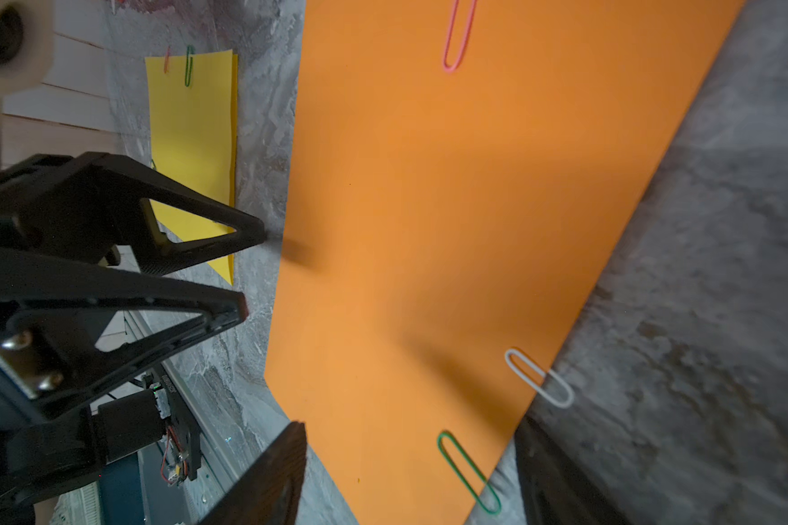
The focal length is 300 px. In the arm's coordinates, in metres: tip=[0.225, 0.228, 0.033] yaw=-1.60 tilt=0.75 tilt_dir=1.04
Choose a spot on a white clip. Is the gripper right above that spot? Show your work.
White clip: pixel (539, 377)
Where the gripper would land: (453, 406)
Error right in the image ≈ 0.029 m
Error up in the image ≈ 0.020 m
Image right, in the arm's axes = (cos(yaw), sin(yaw)) = (cos(-1.60), sin(-1.60)) = (-0.029, -1.000)
Image up, in the arm's axes = (-sin(yaw), cos(yaw)) = (1.000, -0.029)
Move = error right * image right + error up * image up = 0.029 * (-0.029, -1.000) + 0.020 * (1.000, -0.029) = (0.019, -0.030) m
Goal = tip + move = (0.225, 0.228) + (0.019, -0.030) = (0.244, 0.198) m
Distance to move = sqrt(0.019^2 + (-0.030)^2) = 0.036 m
Lined up (within 0.02 m)? 0.036 >= 0.02, so no
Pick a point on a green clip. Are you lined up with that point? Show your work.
Green clip: pixel (468, 472)
Where the gripper would land: (453, 406)
Error right in the image ≈ 0.007 m
Error up in the image ≈ -0.022 m
Image right, in the arm's axes = (cos(yaw), sin(yaw)) = (cos(-1.60), sin(-1.60)) = (-0.029, -1.000)
Image up, in the arm's axes = (-sin(yaw), cos(yaw)) = (1.000, -0.029)
Move = error right * image right + error up * image up = 0.007 * (-0.029, -1.000) + (-0.022) * (1.000, -0.029) = (-0.022, -0.006) m
Goal = tip + move = (0.225, 0.228) + (-0.022, -0.006) = (0.203, 0.222) m
Distance to move = sqrt((-0.022)^2 + (-0.006)^2) = 0.023 m
Lined up (within 0.02 m)? 0.023 >= 0.02, so no
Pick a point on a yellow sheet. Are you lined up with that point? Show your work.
Yellow sheet: pixel (192, 131)
Where the gripper would land: (453, 406)
Error right in the image ≈ -0.248 m
Error up in the image ≈ 0.132 m
Image right, in the arm's axes = (cos(yaw), sin(yaw)) = (cos(-1.60), sin(-1.60)) = (-0.029, -1.000)
Image up, in the arm's axes = (-sin(yaw), cos(yaw)) = (1.000, -0.029)
Move = error right * image right + error up * image up = -0.248 * (-0.029, -1.000) + 0.132 * (1.000, -0.029) = (0.139, 0.244) m
Goal = tip + move = (0.225, 0.228) + (0.139, 0.244) = (0.364, 0.472) m
Distance to move = sqrt(0.139^2 + 0.244^2) = 0.281 m
Lined up (within 0.02 m)? 0.281 >= 0.02, so no
